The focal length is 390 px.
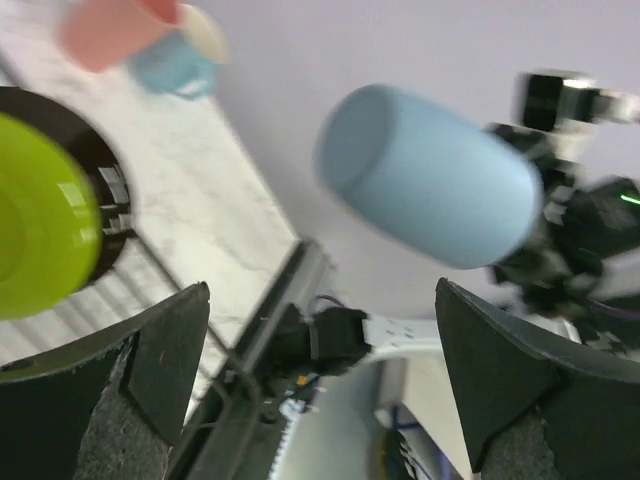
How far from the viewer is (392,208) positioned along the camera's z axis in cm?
19.0

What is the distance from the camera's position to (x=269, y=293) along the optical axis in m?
0.646

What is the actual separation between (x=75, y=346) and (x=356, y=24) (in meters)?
0.668

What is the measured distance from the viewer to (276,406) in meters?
0.552

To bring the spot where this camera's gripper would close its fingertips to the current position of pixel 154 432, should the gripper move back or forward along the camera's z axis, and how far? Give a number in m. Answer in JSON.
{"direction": "back", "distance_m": 0.048}

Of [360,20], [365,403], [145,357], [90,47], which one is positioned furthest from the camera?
[365,403]

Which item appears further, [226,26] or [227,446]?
[226,26]

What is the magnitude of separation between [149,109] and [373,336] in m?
0.440

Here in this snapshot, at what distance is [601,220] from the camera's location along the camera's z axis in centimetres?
29.7

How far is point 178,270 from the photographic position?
0.493 meters

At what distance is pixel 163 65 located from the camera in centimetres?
51.0

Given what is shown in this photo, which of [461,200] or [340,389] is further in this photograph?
[340,389]

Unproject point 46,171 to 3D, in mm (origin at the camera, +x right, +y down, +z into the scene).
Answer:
(-182, -46, 252)

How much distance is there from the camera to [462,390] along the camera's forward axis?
0.393 feet

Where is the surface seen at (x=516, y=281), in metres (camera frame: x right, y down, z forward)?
(0.171, 0.036, 0.349)

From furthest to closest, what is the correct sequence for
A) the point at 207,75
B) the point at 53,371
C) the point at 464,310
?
the point at 207,75, the point at 464,310, the point at 53,371

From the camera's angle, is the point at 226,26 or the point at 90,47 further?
the point at 226,26

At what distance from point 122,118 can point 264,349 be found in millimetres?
364

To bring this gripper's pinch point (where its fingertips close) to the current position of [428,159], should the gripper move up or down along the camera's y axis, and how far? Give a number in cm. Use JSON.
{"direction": "up", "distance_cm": 5.5}

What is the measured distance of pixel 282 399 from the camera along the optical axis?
568 mm

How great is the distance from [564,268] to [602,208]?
0.200 feet

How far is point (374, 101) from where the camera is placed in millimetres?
172

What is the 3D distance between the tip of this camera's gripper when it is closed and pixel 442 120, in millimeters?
93

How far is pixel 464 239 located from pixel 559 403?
13.7 cm

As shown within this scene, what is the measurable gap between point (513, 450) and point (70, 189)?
0.939 feet

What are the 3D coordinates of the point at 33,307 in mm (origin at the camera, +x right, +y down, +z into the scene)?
(-209, 47, 277)

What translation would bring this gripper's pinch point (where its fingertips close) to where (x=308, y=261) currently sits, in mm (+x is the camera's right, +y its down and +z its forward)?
(-33, 22, 639)
